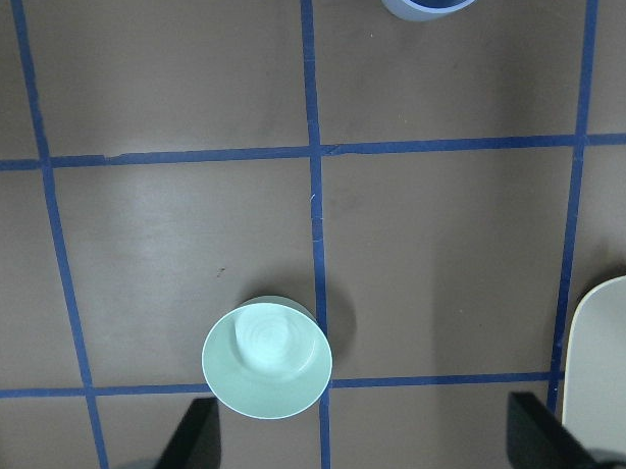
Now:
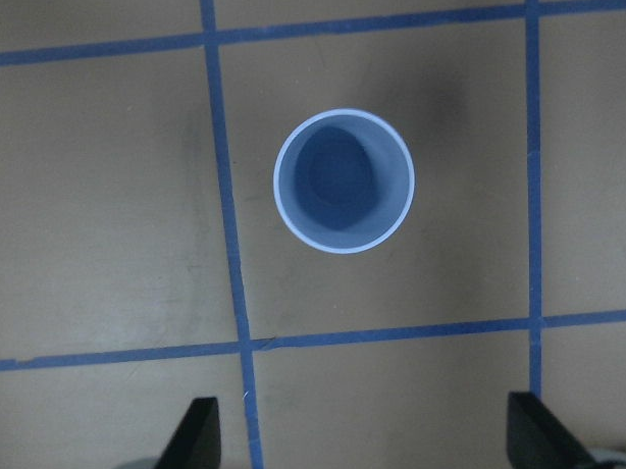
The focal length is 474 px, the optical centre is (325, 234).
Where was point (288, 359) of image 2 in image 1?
[352, 165]
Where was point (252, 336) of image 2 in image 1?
[321, 142]
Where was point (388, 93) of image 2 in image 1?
out of view
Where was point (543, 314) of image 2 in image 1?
[588, 132]
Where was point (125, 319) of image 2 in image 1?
[207, 120]
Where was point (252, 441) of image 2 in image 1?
[315, 242]
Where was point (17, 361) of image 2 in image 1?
[107, 157]
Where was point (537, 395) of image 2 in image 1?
[575, 208]
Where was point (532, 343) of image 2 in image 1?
[575, 158]
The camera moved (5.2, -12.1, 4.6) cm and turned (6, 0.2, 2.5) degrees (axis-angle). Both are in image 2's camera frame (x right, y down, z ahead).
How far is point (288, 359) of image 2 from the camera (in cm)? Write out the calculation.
Same point in image 1: (352, 165)
Lens distortion: small
Without the rotation = (352, 165) rotated by (-6, -0.2, -2.5) degrees = (348, 214)
Shift in y = 214 − 359 = -145 px
Pixels from centre = 214 − 234 = -20 px
Depth = (focal length × move down − pixels from centre × move ahead) / shift = (474 × (-12.1) − (-20) × 4.6) / (-145) = (-5735.4 − (-92)) / (-145) = -5643.4 / (-145) = 38.9 cm
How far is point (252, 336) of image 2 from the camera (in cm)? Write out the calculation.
Same point in image 1: (321, 142)
Lens distortion: small
Without the rotation = (321, 142) rotated by (-6, -0.2, -2.5) degrees = (317, 193)
Shift in y = 193 − 336 = -143 px
Pixels from centre = 193 − 234 = -41 px
Depth = (focal length × move down − pixels from centre × move ahead) / shift = (474 × (-12.1) − (-41) × 4.6) / (-143) = (-5735.4 − (-188.6)) / (-143) = -5546.8 / (-143) = 38.8 cm
